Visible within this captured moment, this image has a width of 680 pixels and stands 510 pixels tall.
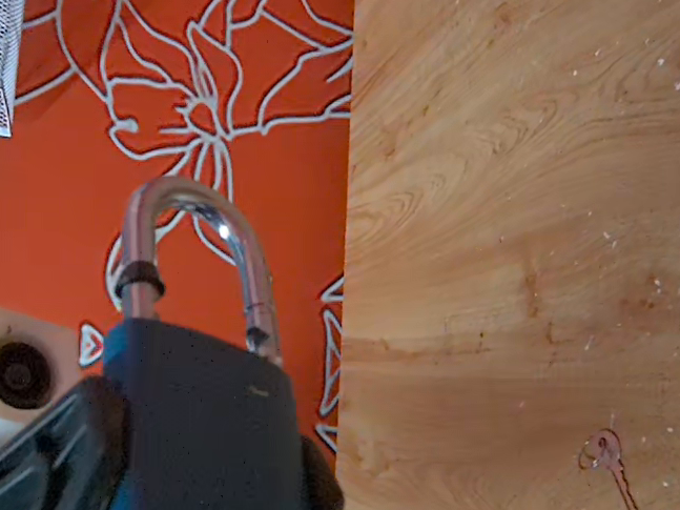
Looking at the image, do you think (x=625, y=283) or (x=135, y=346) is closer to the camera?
(x=135, y=346)

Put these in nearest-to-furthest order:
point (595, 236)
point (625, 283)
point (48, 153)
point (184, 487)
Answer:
point (184, 487) < point (625, 283) < point (595, 236) < point (48, 153)

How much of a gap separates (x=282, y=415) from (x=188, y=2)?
2.459 ft

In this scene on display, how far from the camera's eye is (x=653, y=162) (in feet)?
1.19

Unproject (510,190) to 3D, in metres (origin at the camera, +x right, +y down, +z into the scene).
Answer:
(0.105, -0.038, 0.475)

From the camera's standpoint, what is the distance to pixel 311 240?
802mm

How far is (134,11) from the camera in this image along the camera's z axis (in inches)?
30.09

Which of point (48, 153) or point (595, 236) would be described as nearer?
point (595, 236)

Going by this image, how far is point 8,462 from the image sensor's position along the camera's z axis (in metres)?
0.11

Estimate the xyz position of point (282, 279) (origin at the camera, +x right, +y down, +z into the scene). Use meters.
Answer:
(-0.070, 0.025, 0.786)

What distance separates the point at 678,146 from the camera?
0.35 metres

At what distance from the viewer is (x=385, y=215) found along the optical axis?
66.6cm

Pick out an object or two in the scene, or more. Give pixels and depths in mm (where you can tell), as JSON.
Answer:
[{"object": "steel shackle", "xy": [192, 239]}, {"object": "blue padlock", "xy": [203, 446], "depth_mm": 101}, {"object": "small reddish key", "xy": [608, 462], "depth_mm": 369}]

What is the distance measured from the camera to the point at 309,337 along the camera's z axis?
787 mm

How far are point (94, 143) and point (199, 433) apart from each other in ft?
2.26

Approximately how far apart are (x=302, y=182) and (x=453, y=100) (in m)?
0.28

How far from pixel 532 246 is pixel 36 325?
326 mm

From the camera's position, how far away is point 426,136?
59.9cm
